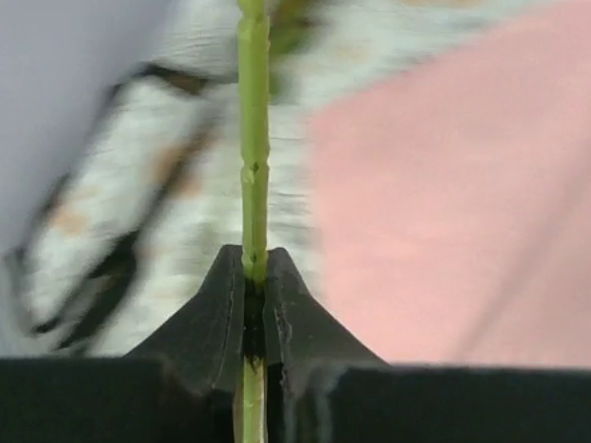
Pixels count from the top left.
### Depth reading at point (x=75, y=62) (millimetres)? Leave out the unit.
593

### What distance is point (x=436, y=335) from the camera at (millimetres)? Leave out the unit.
335

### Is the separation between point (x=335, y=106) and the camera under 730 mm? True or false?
True

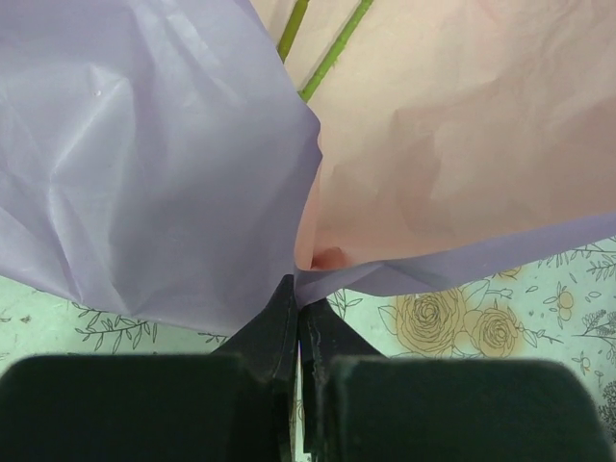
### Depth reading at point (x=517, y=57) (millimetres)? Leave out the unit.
228

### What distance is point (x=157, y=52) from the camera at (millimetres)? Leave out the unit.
178

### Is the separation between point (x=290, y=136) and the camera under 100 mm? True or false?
False

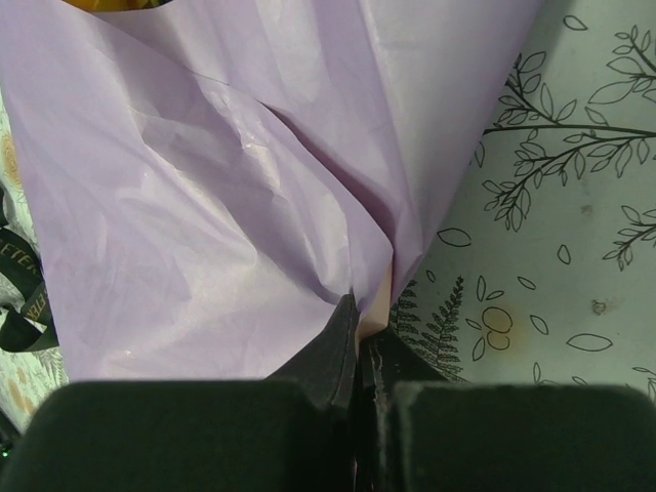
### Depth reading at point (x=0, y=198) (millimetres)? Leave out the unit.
356

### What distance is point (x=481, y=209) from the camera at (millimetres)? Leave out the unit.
120

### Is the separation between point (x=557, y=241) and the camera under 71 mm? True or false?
False

